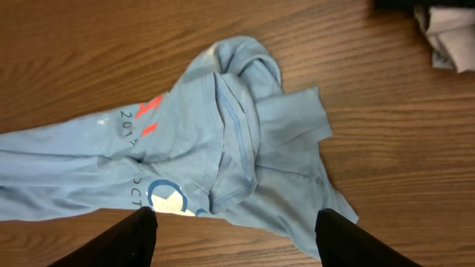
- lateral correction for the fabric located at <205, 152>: left
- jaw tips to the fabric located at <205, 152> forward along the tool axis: 0.18 m
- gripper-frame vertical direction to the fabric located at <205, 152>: down
